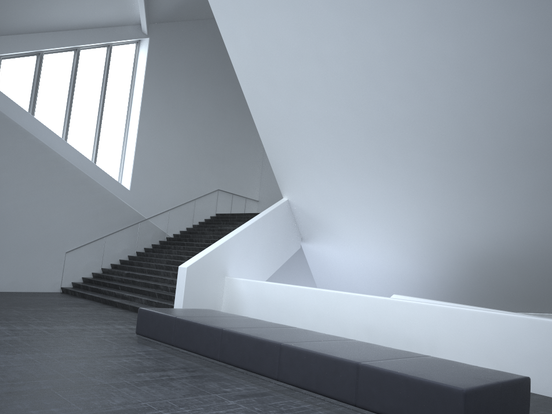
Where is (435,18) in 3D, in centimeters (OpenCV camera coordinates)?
(256, -303, 826)

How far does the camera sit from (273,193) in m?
25.4

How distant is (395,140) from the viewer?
11059 millimetres

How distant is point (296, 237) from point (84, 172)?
7.45 meters

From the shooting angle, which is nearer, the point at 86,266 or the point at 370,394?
the point at 370,394

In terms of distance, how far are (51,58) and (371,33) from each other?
11.6 m

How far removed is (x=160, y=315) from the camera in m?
8.10

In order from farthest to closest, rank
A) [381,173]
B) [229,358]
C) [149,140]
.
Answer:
[149,140] > [381,173] > [229,358]

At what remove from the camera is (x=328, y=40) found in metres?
10.3

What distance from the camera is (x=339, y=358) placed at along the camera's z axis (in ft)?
18.0

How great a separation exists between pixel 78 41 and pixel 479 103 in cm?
1321

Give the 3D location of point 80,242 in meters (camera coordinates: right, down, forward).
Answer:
(-6.45, 1.19, 16.98)

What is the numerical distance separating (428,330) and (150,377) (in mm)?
4914

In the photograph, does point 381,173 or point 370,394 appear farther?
point 381,173

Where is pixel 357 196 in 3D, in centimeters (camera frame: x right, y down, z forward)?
(218, -28, 1379)

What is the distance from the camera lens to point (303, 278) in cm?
2304

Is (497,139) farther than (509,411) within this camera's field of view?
Yes

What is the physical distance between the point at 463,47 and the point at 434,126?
6.42 ft

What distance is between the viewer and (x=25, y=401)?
15.7ft

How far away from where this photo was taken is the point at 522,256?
10832 millimetres

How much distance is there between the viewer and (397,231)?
13.6 metres

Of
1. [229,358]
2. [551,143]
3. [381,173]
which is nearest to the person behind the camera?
[229,358]

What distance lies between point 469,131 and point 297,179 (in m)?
6.75
